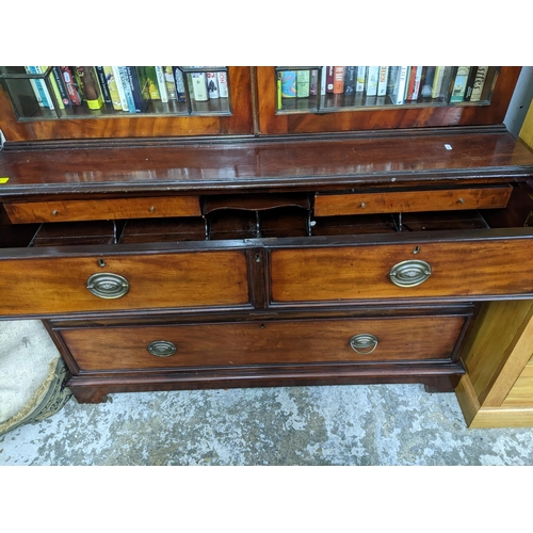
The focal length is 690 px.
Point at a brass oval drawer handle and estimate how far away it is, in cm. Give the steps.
Pixel: (108, 285)
Edge pixels: (87, 283), (129, 287)
Size in the image = √((129 - 87)² + (287 - 283)²) = 42 px
Physical size ≈ 9.4 cm
Distance from the camera = focal length × physical size / size in the image = 690 × 9.4 / 42 = 154.4 cm
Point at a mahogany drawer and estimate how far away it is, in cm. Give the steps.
Pixel: (264, 343)
Edge pixels: (66, 346), (459, 334)
Size in the image = √((459 - 66)² + (346 - 334)²) = 393 px
Physical size ≈ 104.5 cm
Distance from the camera = focal length × physical size / size in the image = 690 × 104.5 / 393 = 183.5 cm
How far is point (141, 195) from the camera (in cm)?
159.3
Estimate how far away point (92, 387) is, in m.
1.94
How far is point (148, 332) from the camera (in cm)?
178.3
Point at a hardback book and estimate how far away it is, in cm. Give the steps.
Pixel: (120, 87)
Edge pixels: (115, 66), (126, 110)
Size in the image = √((126 - 115)² + (110 - 66)²) = 45 px
Physical size ≈ 10.8 cm
Distance from the camera = focal length × physical size / size in the image = 690 × 10.8 / 45 = 165.6 cm
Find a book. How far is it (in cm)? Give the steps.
Pixel: (112, 87)
Edge pixels: (107, 66), (118, 110)
Size in the image = √((118 - 107)² + (110 - 66)²) = 45 px
Physical size ≈ 11.0 cm
Distance from the camera = focal length × physical size / size in the image = 690 × 11.0 / 45 = 168.7 cm
